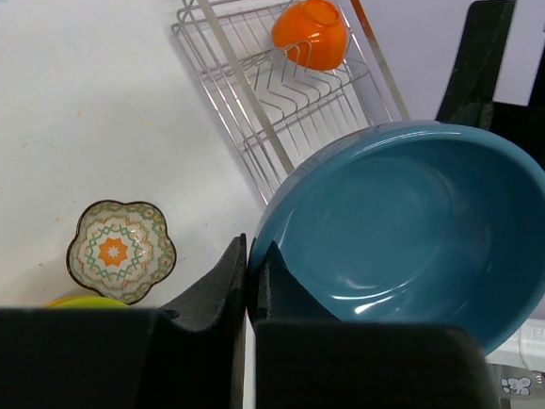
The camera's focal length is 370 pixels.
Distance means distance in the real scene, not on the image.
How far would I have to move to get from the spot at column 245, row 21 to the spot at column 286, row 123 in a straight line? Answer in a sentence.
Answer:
Going straight from the spot at column 245, row 21 to the spot at column 286, row 123 covers 15.8 cm.
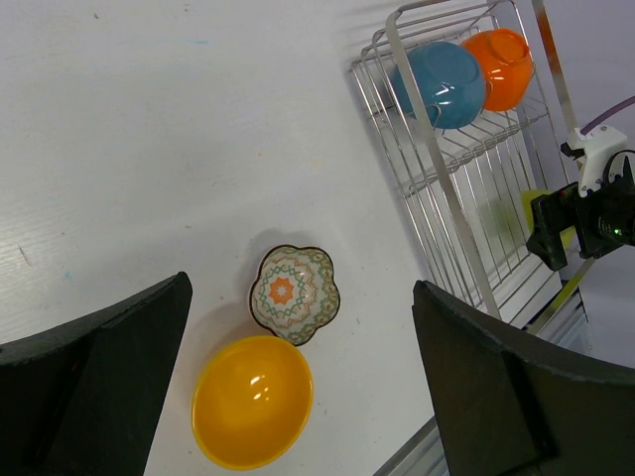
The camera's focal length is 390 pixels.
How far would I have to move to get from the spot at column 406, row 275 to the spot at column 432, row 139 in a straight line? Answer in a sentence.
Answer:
Going straight from the spot at column 406, row 275 to the spot at column 432, row 139 covers 18.8 cm.
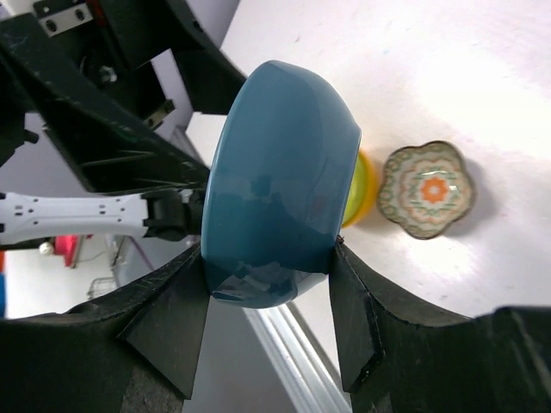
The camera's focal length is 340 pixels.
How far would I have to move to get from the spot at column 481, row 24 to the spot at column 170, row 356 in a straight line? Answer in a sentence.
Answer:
Going straight from the spot at column 481, row 24 to the spot at column 170, row 356 covers 41.2 cm.
